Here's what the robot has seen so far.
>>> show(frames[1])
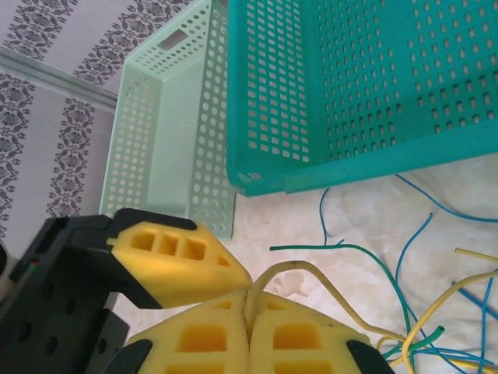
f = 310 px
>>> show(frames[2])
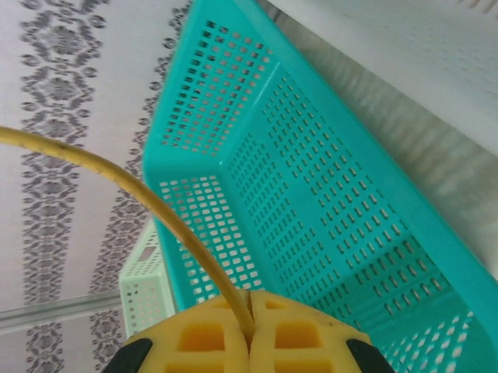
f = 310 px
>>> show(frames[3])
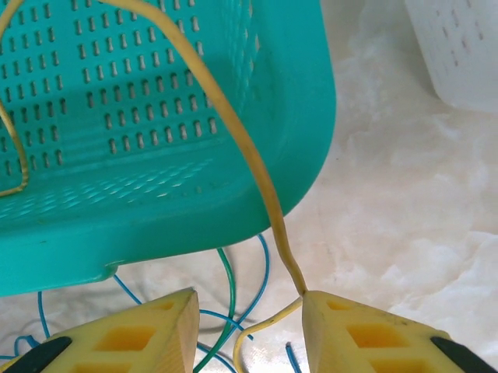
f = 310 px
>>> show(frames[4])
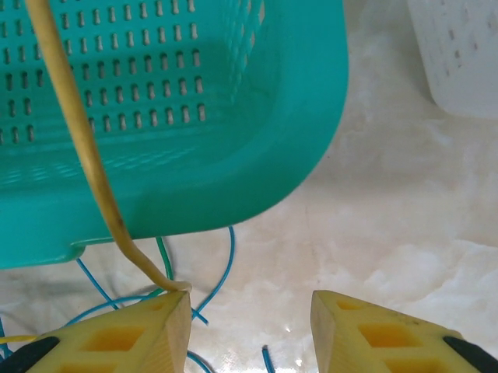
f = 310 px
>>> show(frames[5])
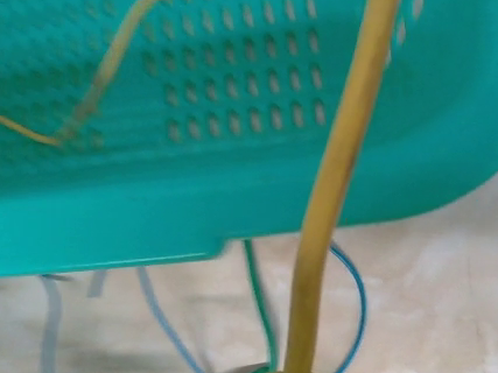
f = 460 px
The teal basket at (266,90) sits 192 millimeters from the camera.
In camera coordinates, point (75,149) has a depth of 210 millimeters.
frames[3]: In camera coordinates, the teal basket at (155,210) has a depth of 76 millimeters.
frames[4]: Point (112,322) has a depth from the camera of 72 millimeters.
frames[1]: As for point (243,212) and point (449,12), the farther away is point (243,212).
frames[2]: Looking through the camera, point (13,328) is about 701 millimeters away.
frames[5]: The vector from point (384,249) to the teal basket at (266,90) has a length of 80 millimeters.
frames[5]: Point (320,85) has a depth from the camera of 187 millimeters.
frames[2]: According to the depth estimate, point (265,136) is 360 millimeters from the camera.
